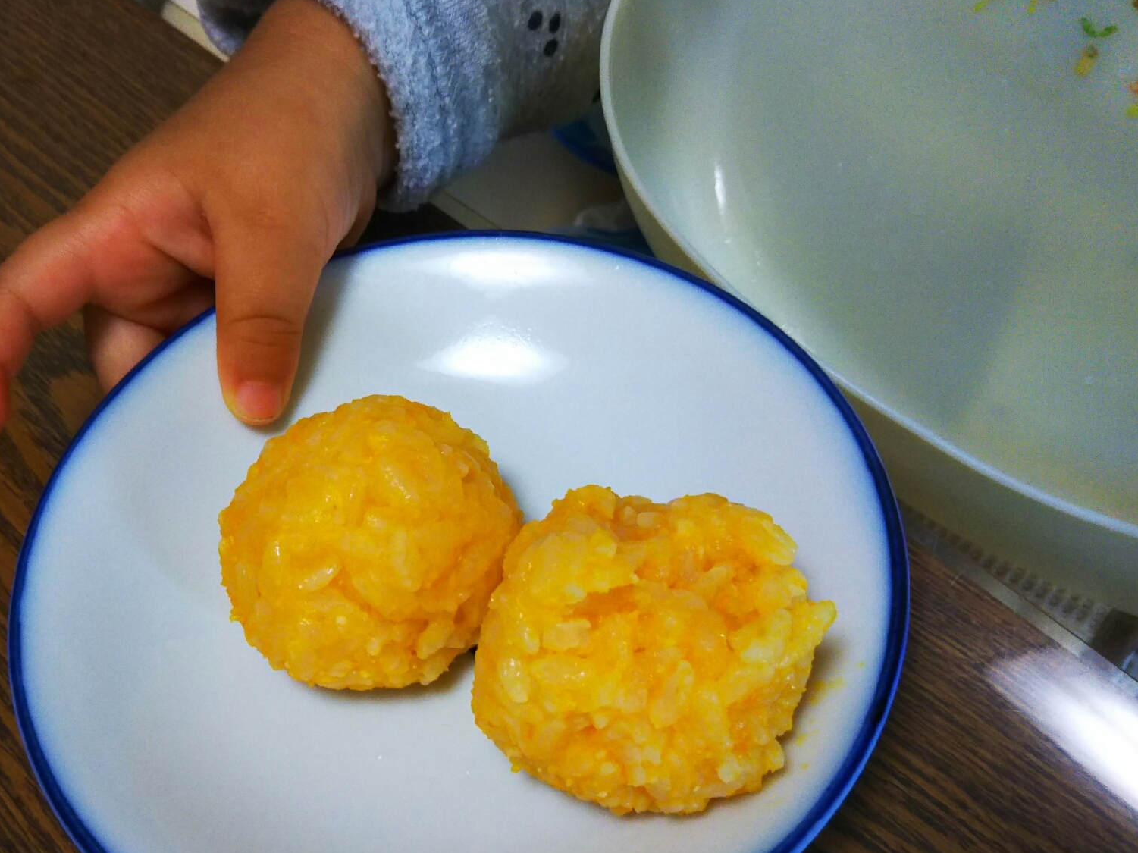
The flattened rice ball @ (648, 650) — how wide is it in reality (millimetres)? About 48 millimeters.
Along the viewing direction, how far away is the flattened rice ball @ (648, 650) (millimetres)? About 184 millimeters.
